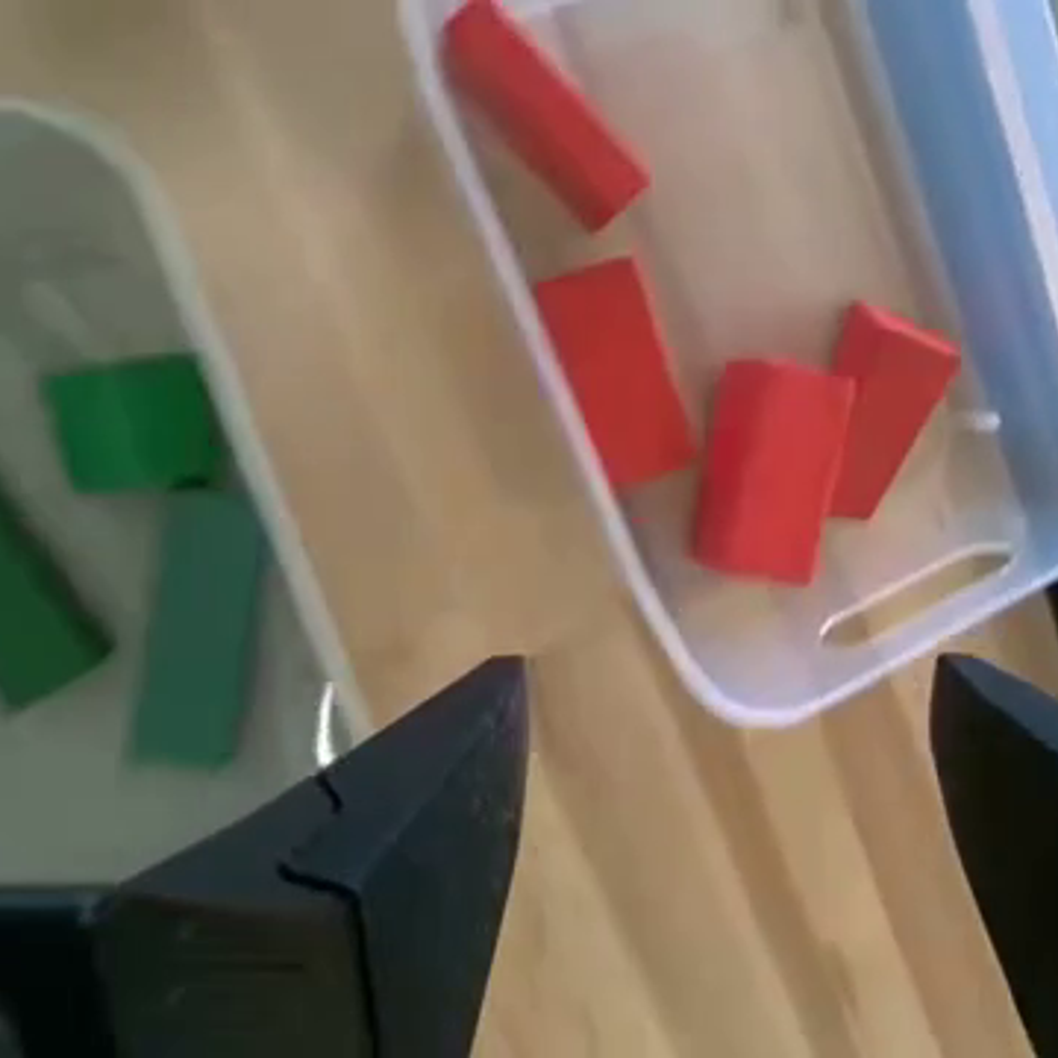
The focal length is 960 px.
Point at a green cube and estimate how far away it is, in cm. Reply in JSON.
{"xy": [133, 407], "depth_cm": 22.5}
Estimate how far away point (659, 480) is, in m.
0.288
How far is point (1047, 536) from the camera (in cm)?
31.3
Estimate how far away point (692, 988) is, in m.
0.323
